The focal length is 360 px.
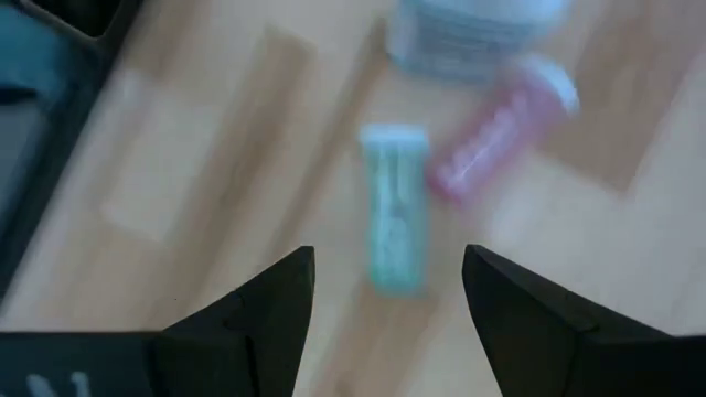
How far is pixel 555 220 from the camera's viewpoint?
154 mm

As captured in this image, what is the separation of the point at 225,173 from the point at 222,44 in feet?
0.191

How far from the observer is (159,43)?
0.525ft

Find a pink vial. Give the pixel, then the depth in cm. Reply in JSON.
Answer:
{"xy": [498, 143], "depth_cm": 15.5}

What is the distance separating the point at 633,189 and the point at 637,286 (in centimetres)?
4.2

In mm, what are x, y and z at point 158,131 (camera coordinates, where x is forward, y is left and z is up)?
(159, 90, 31)

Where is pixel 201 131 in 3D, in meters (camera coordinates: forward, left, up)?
(0.159, 0.070, 0.031)

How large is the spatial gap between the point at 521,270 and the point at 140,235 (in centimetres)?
15.5

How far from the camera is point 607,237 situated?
153mm

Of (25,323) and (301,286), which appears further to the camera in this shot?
(25,323)

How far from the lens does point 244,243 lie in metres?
0.158

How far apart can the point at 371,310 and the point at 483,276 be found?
0.250 feet

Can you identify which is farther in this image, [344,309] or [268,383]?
[344,309]

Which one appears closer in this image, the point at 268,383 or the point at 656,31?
the point at 268,383

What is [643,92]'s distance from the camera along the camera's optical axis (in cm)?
15.4

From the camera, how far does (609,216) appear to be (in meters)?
0.153

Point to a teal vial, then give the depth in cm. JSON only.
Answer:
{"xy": [394, 210], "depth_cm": 14.4}

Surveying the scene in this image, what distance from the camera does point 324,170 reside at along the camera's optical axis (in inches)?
6.18

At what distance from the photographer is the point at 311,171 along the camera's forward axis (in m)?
0.157
